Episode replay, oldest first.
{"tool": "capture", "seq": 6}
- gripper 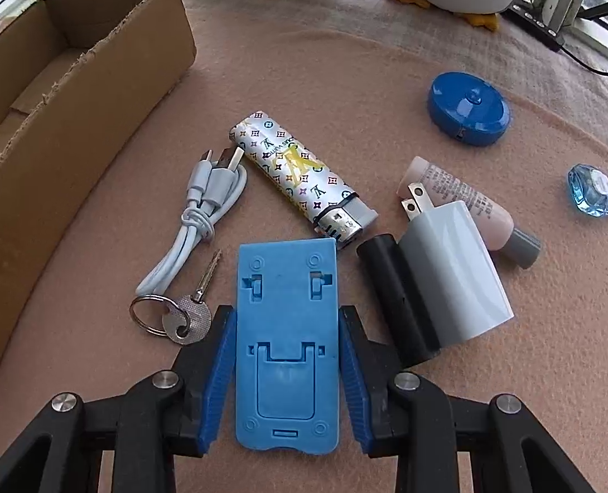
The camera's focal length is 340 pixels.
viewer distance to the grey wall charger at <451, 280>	4.2 in
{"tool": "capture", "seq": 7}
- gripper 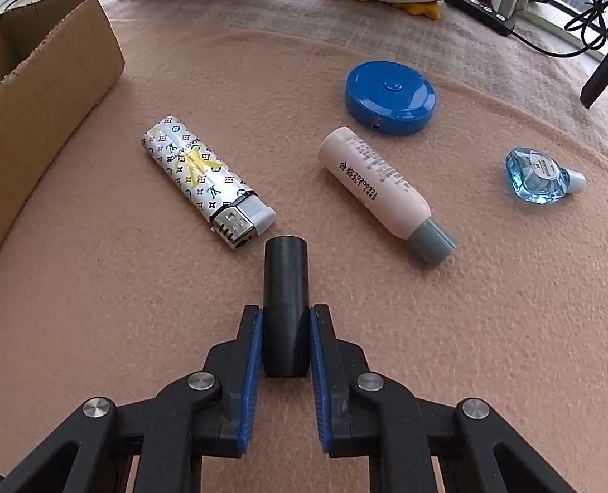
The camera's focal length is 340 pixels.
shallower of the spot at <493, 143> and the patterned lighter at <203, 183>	the patterned lighter at <203, 183>
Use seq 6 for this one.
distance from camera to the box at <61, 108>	4.3 in
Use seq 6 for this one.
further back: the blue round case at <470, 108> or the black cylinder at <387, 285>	the blue round case
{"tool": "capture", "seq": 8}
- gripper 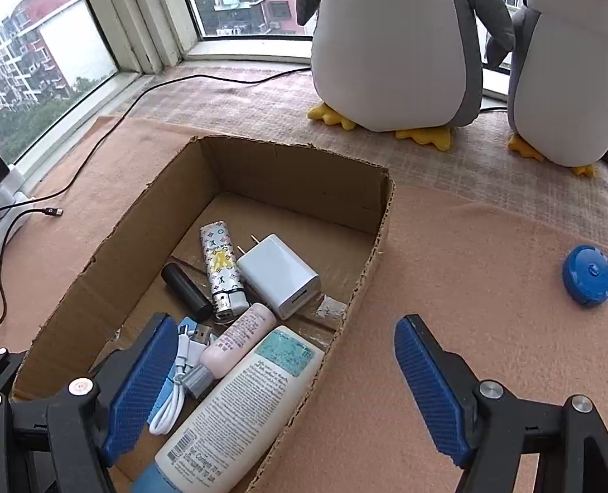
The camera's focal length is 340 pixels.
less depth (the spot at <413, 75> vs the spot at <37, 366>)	the spot at <37, 366>
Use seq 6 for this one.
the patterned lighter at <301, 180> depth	5.8 in
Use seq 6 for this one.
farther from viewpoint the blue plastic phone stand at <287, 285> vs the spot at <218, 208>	the spot at <218, 208>
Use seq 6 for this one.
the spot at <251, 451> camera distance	4.5 in
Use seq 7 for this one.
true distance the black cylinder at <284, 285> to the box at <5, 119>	6.1 in
